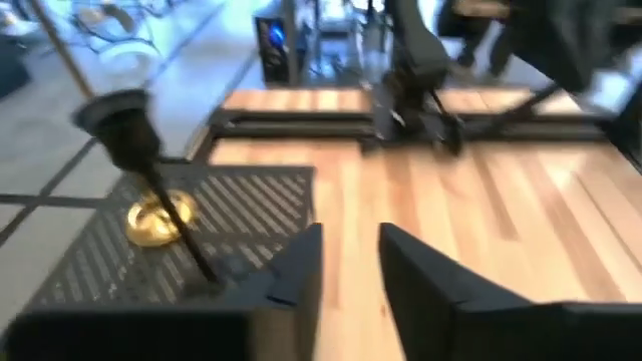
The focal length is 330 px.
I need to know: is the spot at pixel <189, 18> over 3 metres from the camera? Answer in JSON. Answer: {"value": true}
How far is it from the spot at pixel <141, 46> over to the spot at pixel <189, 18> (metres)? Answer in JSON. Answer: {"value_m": 0.853}
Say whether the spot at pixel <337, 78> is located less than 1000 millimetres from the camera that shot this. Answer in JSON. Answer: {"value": false}
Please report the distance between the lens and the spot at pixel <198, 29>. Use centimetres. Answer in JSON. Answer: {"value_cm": 356.2}
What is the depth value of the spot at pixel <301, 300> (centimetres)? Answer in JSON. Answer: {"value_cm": 6.4}
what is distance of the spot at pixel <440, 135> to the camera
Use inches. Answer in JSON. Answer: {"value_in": 22.5}
